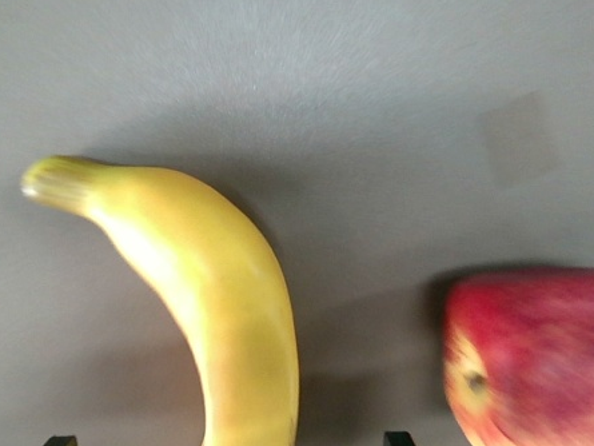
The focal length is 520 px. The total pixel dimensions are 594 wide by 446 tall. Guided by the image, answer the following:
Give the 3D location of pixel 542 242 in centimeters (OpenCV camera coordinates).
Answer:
(9.1, 0.7, 19.8)

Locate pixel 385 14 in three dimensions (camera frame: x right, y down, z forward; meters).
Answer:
(0.029, -0.069, 0.176)

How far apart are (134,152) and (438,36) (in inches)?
4.35

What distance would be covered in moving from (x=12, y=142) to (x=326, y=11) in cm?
11.4

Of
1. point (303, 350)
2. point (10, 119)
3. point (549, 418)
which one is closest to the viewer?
point (549, 418)

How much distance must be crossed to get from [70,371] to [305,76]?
139 millimetres

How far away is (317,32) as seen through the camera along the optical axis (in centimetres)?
17.5

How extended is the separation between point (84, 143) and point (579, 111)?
0.173 meters

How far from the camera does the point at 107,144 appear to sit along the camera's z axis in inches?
6.91

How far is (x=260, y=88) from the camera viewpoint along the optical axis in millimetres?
177

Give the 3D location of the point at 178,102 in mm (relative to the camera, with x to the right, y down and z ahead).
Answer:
(-40, -41, 175)

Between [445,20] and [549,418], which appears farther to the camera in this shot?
[445,20]

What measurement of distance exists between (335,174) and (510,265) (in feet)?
0.248

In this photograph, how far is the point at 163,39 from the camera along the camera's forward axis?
0.171 metres

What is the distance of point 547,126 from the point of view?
18.9cm

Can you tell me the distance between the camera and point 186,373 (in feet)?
0.639

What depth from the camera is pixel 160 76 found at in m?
0.173

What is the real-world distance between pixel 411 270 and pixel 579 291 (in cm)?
5.7

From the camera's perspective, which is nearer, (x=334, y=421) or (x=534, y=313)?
(x=534, y=313)

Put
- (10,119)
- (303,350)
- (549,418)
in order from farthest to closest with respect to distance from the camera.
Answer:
(303,350)
(10,119)
(549,418)

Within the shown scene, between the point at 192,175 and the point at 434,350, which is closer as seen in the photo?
the point at 192,175

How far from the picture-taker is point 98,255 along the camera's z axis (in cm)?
18.3

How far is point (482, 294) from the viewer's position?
16.7cm
